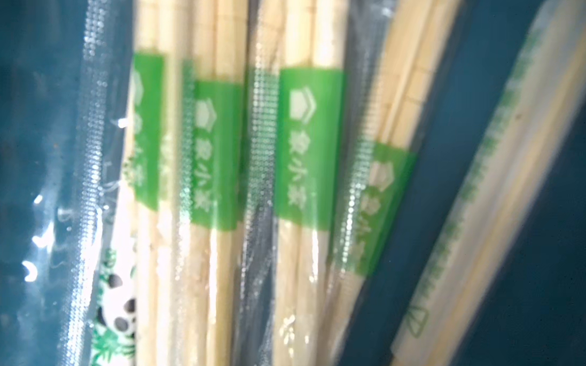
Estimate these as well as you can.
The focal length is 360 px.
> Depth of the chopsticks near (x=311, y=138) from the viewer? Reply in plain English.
The camera is 68 mm from the chopsticks near (x=311, y=138).
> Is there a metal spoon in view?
No, there isn't.
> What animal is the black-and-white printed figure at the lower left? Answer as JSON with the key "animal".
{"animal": "panda"}
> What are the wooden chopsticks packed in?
The chopsticks are in clear plastic wrappers.
